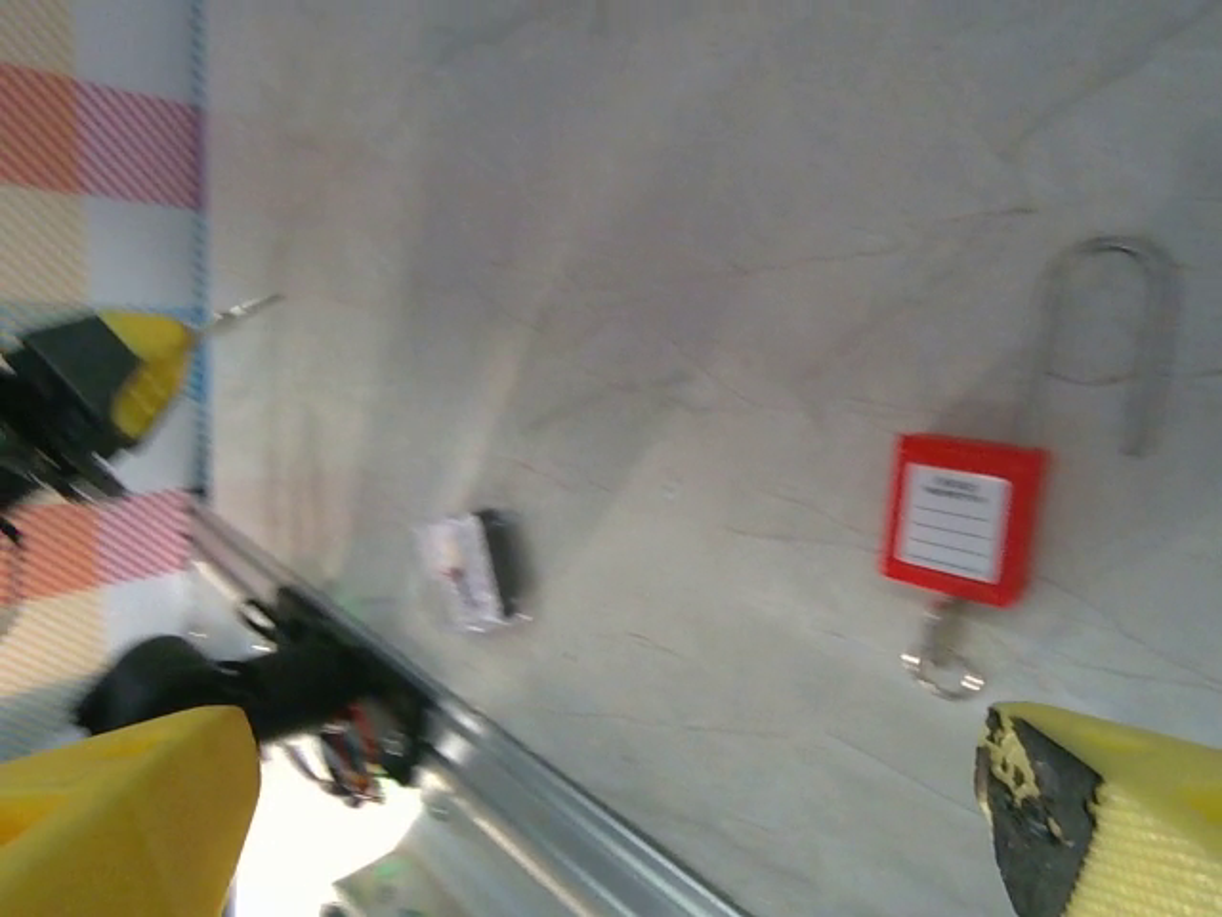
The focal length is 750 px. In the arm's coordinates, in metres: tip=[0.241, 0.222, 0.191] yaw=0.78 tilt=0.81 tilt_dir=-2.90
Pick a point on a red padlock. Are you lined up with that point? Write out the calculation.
Red padlock: at (965, 516)
Going straight down, the gripper lands at: (993, 546)
Error right in the picture ≈ -0.007 m
Error up in the picture ≈ 0.008 m
Picture right, in the arm's axes = (cos(yaw), sin(yaw)) = (cos(0.78), sin(0.78)) = (0.711, 0.703)
Picture up, in the arm's axes = (-sin(yaw), cos(yaw)) = (-0.703, 0.711)
Move = error right · picture right + error up · picture up = -0.007 · (0.711, 0.703) + 0.008 · (-0.703, 0.711) = (-0.011, 0.001) m
Target = tip + move = (0.241, 0.222) + (-0.011, 0.001) = (0.230, 0.223) m
Length of the move = √((-0.011)² + 0.001²) = 0.011 m
Lined up (within 0.02 m)? 0.011 < 0.02, so yes
